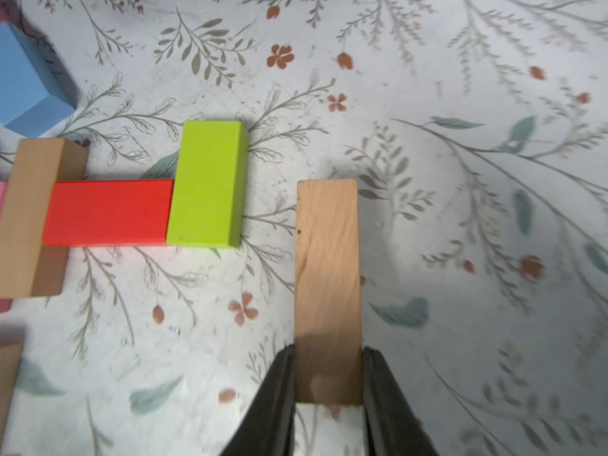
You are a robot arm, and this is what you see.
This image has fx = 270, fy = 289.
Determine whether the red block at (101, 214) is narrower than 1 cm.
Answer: no
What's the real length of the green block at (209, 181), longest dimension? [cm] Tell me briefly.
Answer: Around 6.0 cm long.
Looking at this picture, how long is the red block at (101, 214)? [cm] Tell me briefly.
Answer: Somewhere around 6.0 cm.
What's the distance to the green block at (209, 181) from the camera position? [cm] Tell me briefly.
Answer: About 13.2 cm from the camera.
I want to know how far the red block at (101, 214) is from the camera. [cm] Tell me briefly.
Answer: It's roughly 12.9 cm from the lens.
